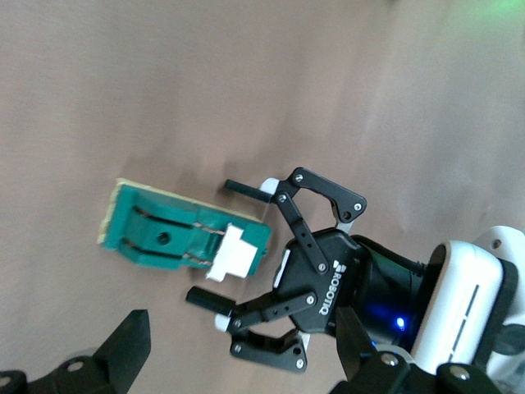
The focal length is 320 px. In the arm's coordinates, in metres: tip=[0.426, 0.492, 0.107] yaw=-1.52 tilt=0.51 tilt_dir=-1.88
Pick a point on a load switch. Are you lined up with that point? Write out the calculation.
Load switch: pixel (160, 232)
Going straight down, the gripper lands at: (199, 255)
Offset right in the picture ≈ -0.027 m
Offset up in the picture ≈ 0.027 m
Picture right, in the arm's axes = (cos(yaw), sin(yaw)) = (cos(-1.52), sin(-1.52)) = (0.051, -0.999)
Picture up, in the arm's axes = (-sin(yaw), cos(yaw)) = (0.999, 0.051)
Move = offset right × picture right + offset up × picture up = -0.027 × (0.051, -0.999) + 0.027 × (0.999, 0.051) = (0.026, 0.028) m
Target = tip + move = (0.426, 0.492) + (0.026, 0.028) = (0.452, 0.520) m
Length of the move = √(0.026² + 0.028²) = 0.038 m
Lined up (within 0.02 m)? 0.038 ≥ 0.02, so no
